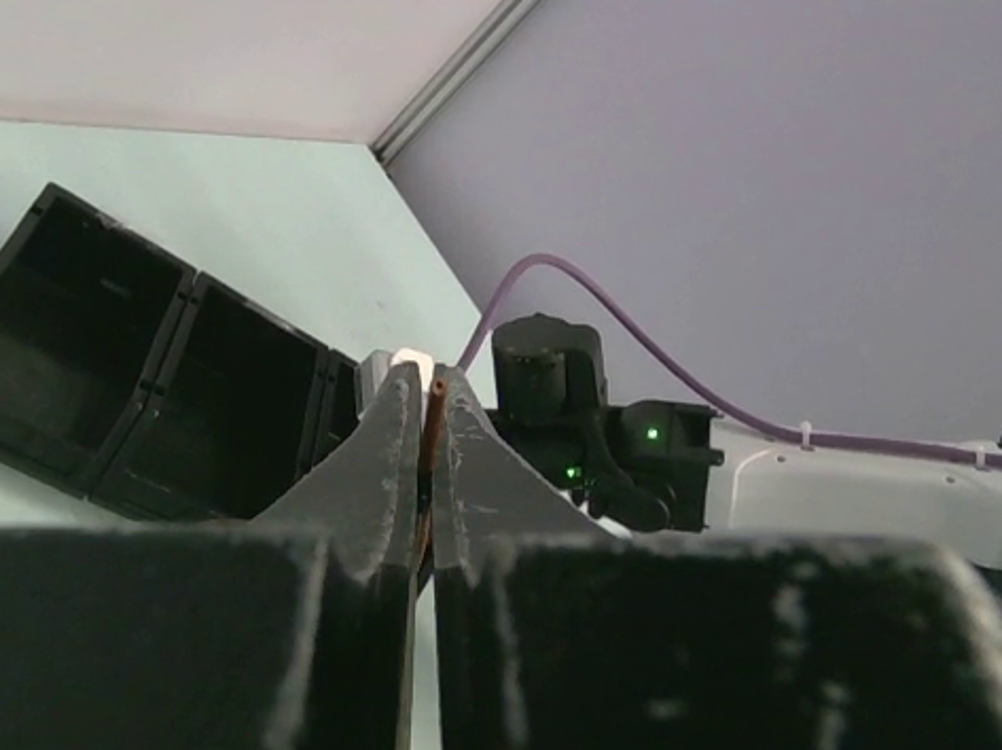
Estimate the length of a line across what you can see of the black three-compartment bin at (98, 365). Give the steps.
Physical size ≈ 17.9 cm
Edges: (74, 495), (204, 276)
Size in pixels = √((204 − 74)² + (495 − 276)²) = 255 px
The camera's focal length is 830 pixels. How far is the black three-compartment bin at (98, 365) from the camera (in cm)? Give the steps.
Depth = focal length × physical size / size in pixels = 830 × 17.9 / 255 = 58.3 cm
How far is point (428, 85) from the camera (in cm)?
109.1
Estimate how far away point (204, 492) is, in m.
0.596
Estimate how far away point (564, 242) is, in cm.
103.5
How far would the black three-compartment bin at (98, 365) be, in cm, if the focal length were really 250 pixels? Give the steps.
Depth = focal length × physical size / size in pixels = 250 × 17.9 / 255 = 17.5 cm
